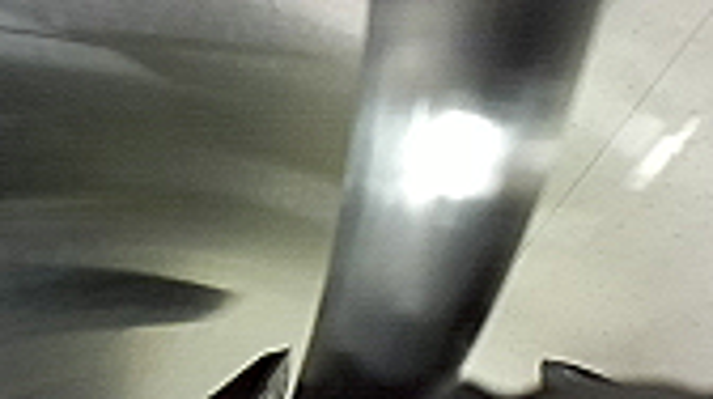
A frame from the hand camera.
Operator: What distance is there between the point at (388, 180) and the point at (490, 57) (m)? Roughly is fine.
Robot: Approximately 0.03 meters.
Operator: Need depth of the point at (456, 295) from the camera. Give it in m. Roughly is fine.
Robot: Approximately 0.08 meters.
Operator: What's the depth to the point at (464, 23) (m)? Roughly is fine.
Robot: Approximately 0.06 meters.
